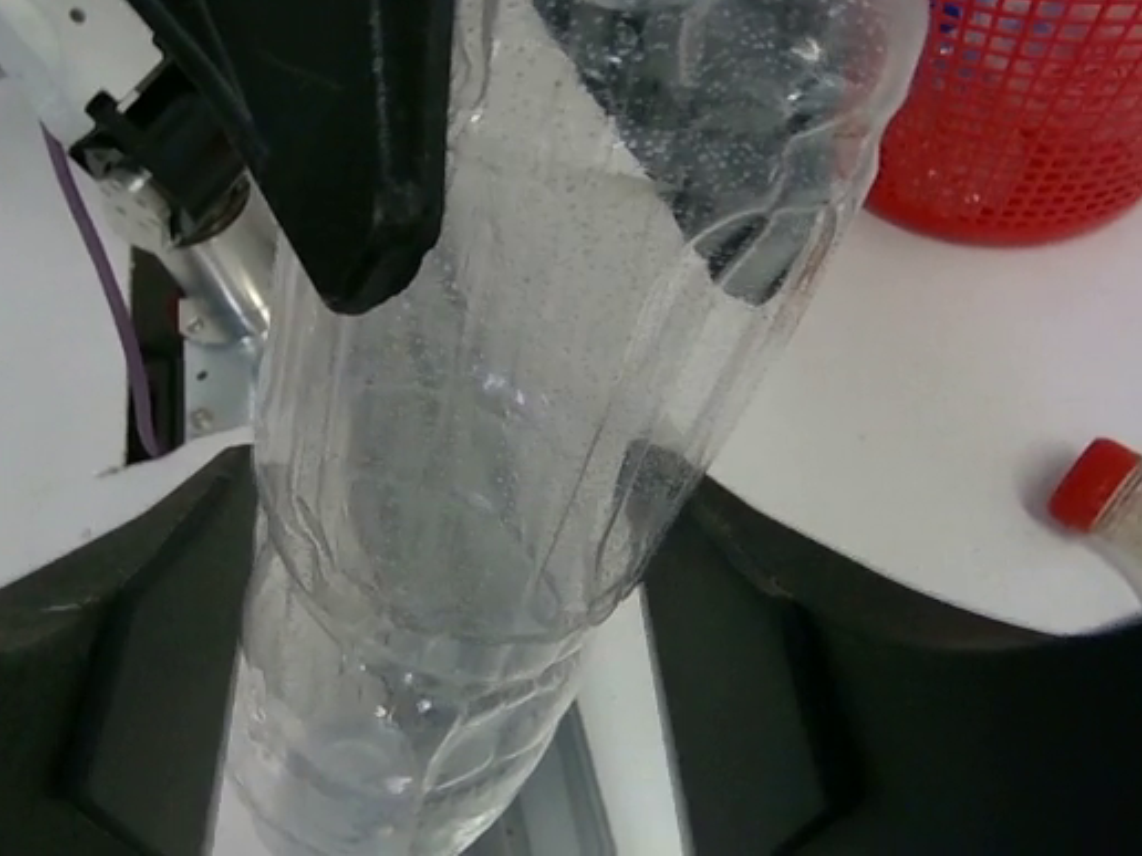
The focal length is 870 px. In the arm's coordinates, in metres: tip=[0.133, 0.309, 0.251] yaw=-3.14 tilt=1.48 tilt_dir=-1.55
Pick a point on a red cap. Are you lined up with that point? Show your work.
Red cap: at (1105, 467)
Where the gripper would land if lowered straight down: (443, 467)
Offset right in the picture ≈ 0.224 m
Offset up in the picture ≈ 0.090 m
Picture right, in the arm's axes = (cos(yaw), sin(yaw)) = (cos(-3.14), sin(-3.14)) = (-1.000, -0.002)
Picture up, in the arm's axes = (-sin(yaw), cos(yaw)) = (0.002, -1.000)
Move = offset right × picture right + offset up × picture up = 0.224 × (-1.000, -0.002) + 0.090 × (0.002, -1.000) = (-0.224, -0.090) m
Goal = tip + move = (0.133, 0.309) + (-0.224, -0.090) = (-0.091, 0.219) m
Distance to move = √((-0.224)² + (-0.090)²) = 0.241 m
Lined up (within 0.02 m)? 0.241 ≥ 0.02, so no
